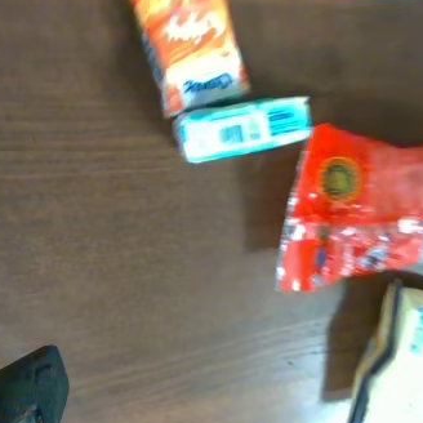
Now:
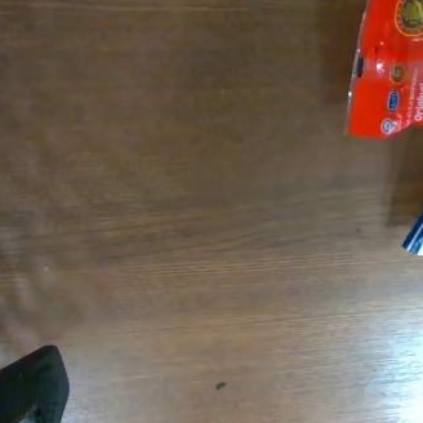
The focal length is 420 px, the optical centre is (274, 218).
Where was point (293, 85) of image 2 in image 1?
[221, 237]
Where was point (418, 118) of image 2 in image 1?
[344, 272]
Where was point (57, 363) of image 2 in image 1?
on the gripper
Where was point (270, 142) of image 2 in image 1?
[200, 292]
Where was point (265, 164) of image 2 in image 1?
[196, 314]
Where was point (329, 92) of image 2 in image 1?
[257, 239]
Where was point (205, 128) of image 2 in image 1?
[132, 286]
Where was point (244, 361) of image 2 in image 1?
out of view
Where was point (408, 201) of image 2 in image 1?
[336, 330]
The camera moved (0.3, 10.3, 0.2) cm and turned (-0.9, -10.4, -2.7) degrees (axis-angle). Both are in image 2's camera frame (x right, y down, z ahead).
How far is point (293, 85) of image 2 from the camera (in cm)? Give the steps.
Match in image 1: (221, 237)
Lens distortion: small
With the camera's turn undone = (221, 237) rotated by (0.9, 10.4, 2.7) degrees = (297, 230)
Disparity in y = 230 - 85 = 145 px
Pixels from centre = 230 - 218 = 12 px
Depth = (focal length × move down - pixels from centre × move ahead) / disparity = (420 × 10.3 - 12 × 0.2) / 145 = (4326 - 2.4) / 145 = 4323.6 / 145 = 29.8 cm
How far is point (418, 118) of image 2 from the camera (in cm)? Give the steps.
Match in image 1: (344, 272)
Lens distortion: small
With the camera's turn undone = (344, 272) rotated by (0.9, 10.4, 2.7) degrees = (423, 273)
Disparity in y = 273 - 118 = 155 px
Pixels from centre = 273 - 218 = 55 px
Depth = (focal length × move down - pixels from centre × move ahead) / disparity = (420 × 10.3 - 55 × 0.2) / 155 = (4326 - 11) / 155 = 4315 / 155 = 27.8 cm
